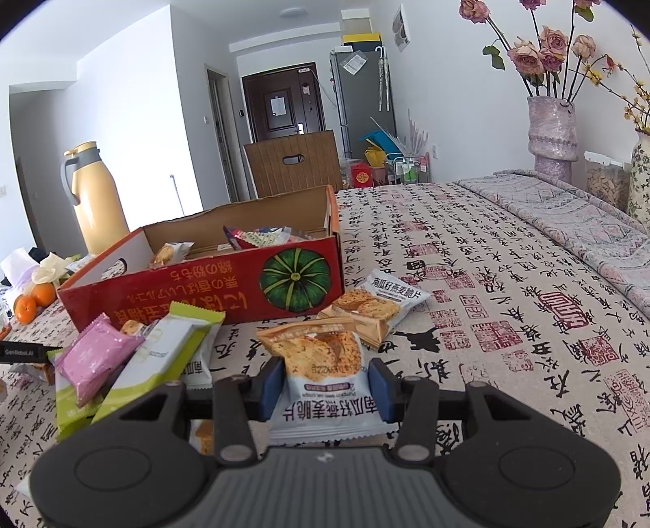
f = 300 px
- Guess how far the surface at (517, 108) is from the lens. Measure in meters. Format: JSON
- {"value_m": 0.723}
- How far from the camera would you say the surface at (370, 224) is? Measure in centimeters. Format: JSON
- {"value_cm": 45.6}
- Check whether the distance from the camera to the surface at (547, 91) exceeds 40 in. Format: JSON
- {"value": false}
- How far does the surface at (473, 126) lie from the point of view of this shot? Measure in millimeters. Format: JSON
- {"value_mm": 1102}
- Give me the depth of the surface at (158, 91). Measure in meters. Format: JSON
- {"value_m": 2.038}
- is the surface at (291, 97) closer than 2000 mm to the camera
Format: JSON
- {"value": false}
